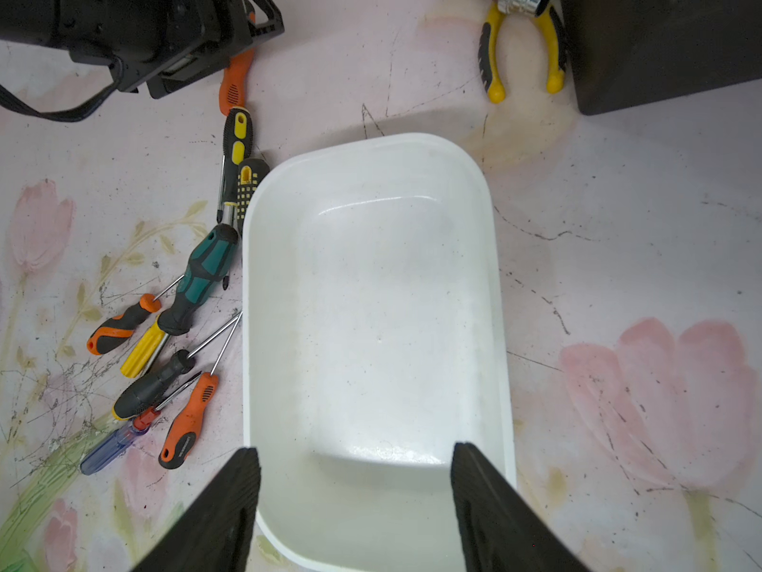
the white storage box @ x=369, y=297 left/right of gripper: right
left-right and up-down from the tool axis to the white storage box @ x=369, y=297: right: 13 millimeters / down: 41 millimeters
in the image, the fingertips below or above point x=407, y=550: above
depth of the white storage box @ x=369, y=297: 263 millimeters
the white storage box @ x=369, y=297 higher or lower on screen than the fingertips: higher
